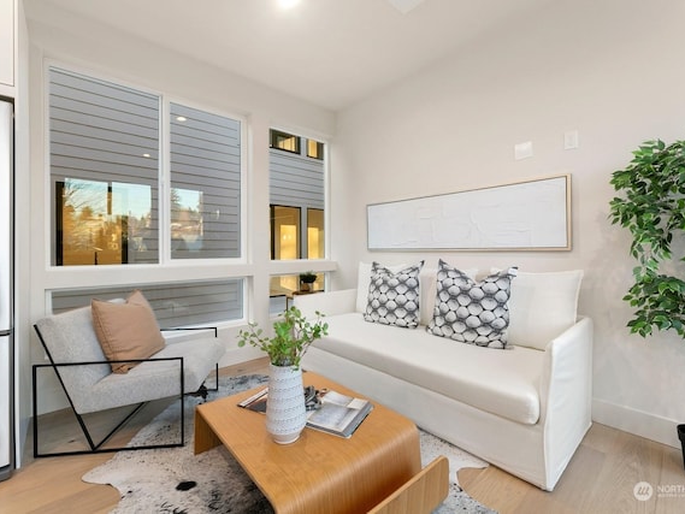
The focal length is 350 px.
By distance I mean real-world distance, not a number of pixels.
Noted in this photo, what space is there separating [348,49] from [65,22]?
6.78 ft

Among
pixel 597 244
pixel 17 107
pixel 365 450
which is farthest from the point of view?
pixel 597 244

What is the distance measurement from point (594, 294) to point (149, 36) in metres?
3.80

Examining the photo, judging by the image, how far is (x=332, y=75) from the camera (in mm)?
3345

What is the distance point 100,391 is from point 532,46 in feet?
11.7

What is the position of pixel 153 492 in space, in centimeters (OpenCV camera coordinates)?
(-88, 110, 161)

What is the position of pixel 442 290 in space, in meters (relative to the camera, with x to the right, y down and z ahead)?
(0.73, 0.25, 2.52)

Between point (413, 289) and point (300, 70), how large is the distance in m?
2.28

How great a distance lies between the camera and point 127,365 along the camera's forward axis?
2106 mm

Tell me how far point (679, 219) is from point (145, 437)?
3.12 metres

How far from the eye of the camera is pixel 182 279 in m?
3.00

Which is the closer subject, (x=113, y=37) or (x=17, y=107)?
(x=17, y=107)

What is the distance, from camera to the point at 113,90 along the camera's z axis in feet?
9.24

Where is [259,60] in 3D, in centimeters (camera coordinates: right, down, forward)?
(-74, -175, 309)

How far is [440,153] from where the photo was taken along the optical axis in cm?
310

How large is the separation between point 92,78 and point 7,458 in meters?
2.60

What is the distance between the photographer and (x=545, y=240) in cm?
244

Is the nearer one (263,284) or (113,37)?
(113,37)

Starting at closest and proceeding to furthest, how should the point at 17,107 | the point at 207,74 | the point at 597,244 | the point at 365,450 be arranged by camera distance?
the point at 365,450 < the point at 17,107 < the point at 597,244 < the point at 207,74

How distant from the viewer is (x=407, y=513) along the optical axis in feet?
4.15

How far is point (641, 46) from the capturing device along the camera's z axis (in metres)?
2.07

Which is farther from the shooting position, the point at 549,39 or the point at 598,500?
the point at 549,39

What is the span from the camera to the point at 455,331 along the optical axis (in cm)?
239
